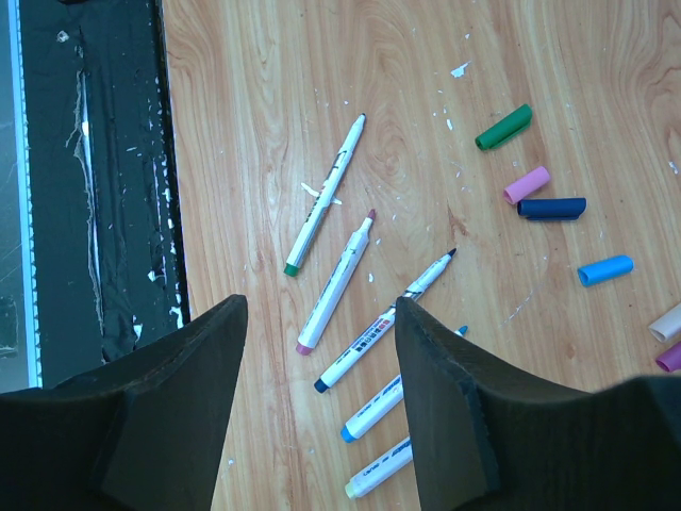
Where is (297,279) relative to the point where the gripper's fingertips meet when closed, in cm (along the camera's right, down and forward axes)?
(-2.3, 0.0, 15.2)

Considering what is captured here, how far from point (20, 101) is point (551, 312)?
1.474 ft

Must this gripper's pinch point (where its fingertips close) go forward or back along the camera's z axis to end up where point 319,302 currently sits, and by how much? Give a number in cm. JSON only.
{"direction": "forward", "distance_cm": 14.0}

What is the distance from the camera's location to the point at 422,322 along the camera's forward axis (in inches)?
4.60

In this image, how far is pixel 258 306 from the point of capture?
0.302 m

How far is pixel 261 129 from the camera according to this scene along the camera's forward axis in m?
0.319

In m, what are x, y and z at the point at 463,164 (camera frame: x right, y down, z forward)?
(0.090, -0.063, 0.296)

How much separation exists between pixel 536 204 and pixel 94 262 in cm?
32.9

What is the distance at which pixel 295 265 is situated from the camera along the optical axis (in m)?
0.294

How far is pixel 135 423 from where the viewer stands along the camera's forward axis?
2.70 inches

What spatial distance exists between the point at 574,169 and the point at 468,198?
7.5cm

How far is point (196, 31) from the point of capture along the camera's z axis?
337mm

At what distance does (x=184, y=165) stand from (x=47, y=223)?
0.122 metres

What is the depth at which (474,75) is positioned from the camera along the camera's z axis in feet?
0.995

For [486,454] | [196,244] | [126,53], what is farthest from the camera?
[126,53]

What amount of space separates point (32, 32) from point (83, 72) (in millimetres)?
64

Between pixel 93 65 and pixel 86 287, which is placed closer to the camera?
pixel 86 287

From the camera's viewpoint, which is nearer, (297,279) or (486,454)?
(486,454)

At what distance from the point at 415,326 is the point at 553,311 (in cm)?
20.6

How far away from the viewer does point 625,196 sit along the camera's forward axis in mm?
280

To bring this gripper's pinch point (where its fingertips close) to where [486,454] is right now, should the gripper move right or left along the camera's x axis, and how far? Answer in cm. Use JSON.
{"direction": "right", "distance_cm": 2.9}

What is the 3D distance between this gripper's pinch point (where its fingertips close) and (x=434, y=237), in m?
0.165

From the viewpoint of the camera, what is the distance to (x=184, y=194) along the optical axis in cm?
32.0

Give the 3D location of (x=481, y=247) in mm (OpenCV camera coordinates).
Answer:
(100, -4, 288)

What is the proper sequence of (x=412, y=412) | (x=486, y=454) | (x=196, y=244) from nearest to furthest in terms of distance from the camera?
(x=486, y=454) → (x=412, y=412) → (x=196, y=244)

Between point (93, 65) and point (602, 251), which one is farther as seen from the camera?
point (93, 65)

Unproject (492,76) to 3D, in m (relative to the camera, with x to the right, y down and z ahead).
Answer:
(0.113, -0.129, 0.301)
